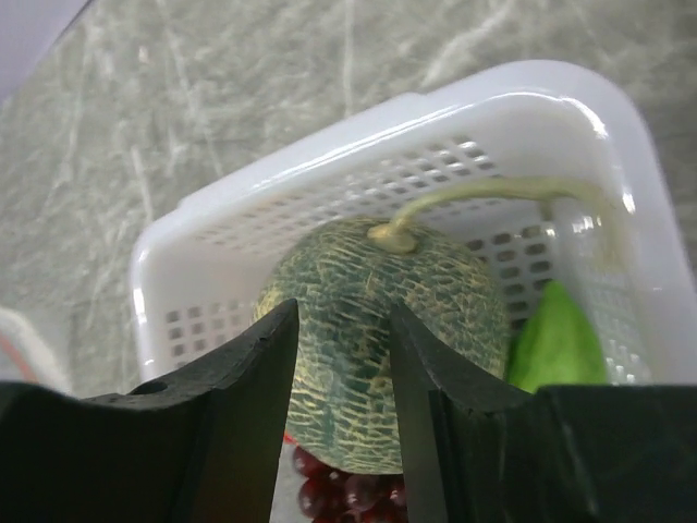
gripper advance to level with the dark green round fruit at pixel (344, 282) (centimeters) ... 1.3
